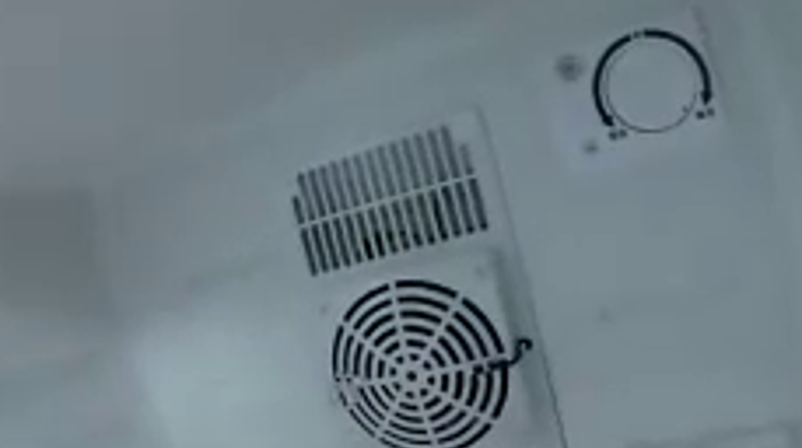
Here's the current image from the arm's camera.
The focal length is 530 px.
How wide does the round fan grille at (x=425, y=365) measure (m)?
0.081 m.
